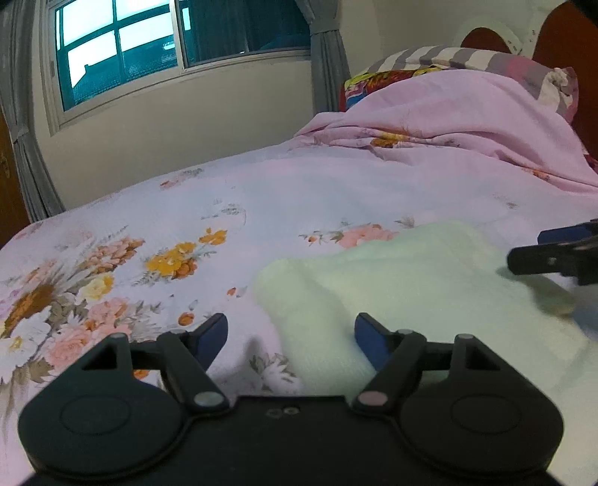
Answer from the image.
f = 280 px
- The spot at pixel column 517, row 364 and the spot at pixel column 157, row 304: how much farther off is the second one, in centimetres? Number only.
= 11
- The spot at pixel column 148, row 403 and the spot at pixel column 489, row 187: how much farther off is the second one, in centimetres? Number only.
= 27
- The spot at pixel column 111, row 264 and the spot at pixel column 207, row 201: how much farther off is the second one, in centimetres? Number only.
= 13
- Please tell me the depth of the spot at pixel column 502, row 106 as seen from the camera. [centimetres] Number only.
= 36
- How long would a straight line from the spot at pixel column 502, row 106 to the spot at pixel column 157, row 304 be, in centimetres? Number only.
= 63
